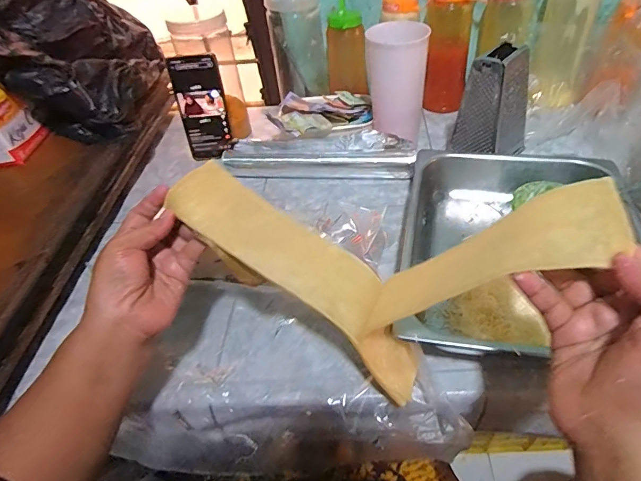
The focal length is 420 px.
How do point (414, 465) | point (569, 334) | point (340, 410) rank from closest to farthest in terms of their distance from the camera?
1. point (569, 334)
2. point (340, 410)
3. point (414, 465)

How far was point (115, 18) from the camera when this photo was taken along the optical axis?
75.5 centimetres

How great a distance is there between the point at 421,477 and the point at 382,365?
0.929ft

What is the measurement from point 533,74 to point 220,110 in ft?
1.783

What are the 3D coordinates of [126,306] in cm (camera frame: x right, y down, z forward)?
(-15.3, 5.2, 34.5)

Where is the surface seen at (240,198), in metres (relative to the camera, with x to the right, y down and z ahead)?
(-0.075, -0.039, 0.400)

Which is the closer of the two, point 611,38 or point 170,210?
point 170,210

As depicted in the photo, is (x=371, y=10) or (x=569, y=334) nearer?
(x=569, y=334)

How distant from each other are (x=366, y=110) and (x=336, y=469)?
0.539 m

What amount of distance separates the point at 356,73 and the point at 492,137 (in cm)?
29.1

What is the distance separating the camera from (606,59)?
64.7cm

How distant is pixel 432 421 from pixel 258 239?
0.241 meters

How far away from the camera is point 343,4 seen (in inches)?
27.60

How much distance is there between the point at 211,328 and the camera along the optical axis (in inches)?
19.20

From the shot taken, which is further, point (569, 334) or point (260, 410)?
point (260, 410)

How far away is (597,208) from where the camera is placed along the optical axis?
0.802 feet

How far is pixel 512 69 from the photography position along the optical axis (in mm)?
546

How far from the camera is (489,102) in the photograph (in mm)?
566

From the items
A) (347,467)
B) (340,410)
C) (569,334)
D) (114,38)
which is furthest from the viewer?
(114,38)

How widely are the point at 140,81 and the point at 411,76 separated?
43.6cm

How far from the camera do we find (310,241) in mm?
388

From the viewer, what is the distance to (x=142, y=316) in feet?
1.148

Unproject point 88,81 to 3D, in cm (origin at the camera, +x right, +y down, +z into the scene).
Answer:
(-33.2, -22.9, 62.8)
